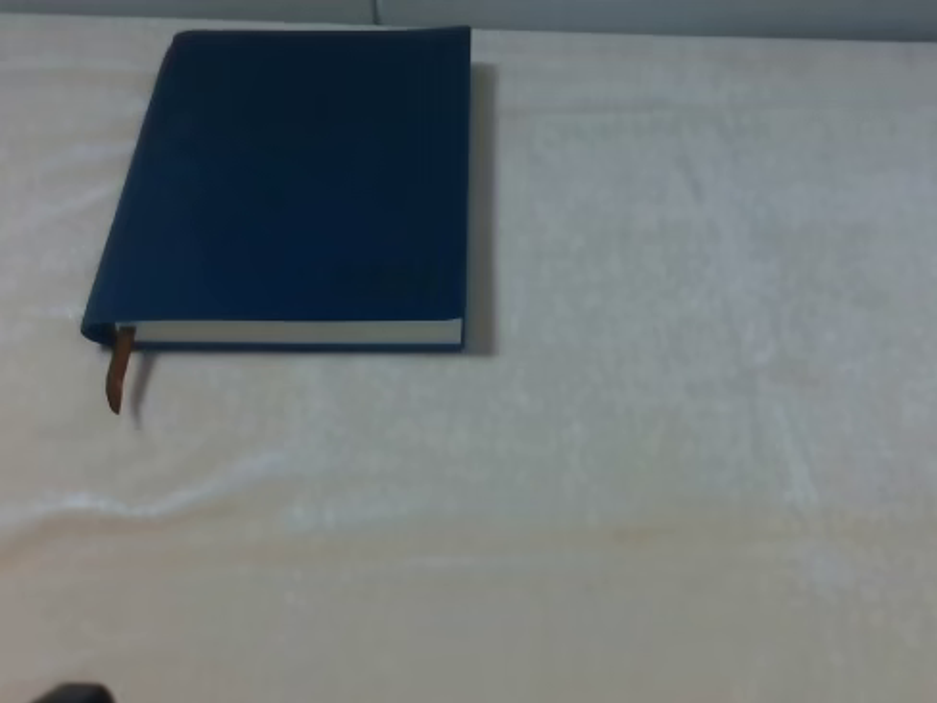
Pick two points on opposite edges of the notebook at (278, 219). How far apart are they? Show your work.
True size ~ 15.6 cm
Edges: (115, 221), (468, 218)
Size in pixels = sqrt((468 - 115)**2 + (221 - 218)**2) = 353 px
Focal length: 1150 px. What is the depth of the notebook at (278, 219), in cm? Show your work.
Depth = focal length * true size / size in pixels = 1150 * 15.6 / 353 = 50.8 cm
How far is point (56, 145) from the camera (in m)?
0.569
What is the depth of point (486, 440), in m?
0.465
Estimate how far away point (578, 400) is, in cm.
48.0
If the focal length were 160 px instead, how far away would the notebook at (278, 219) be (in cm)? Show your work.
Depth = focal length * true size / size in pixels = 160 * 15.6 / 353 = 7.1 cm
